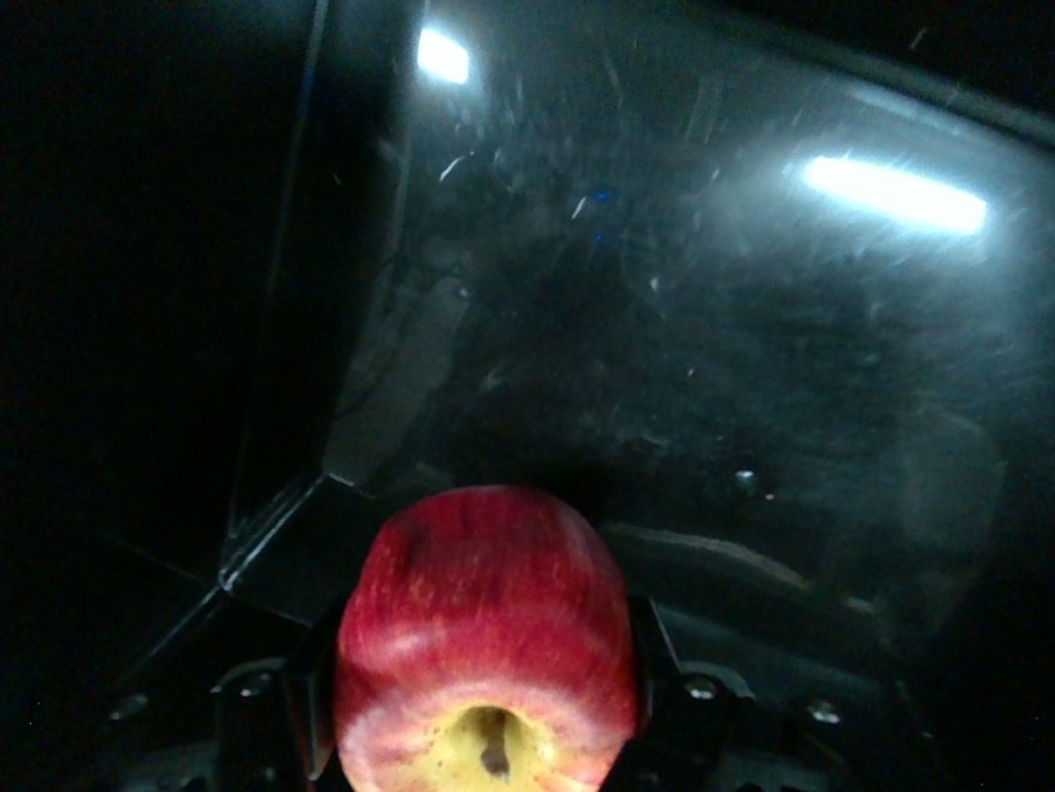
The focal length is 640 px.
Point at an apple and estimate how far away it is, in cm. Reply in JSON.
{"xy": [485, 669], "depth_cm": 11.2}
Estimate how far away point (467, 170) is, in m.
0.17
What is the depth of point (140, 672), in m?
0.19
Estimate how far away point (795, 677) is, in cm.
20.7
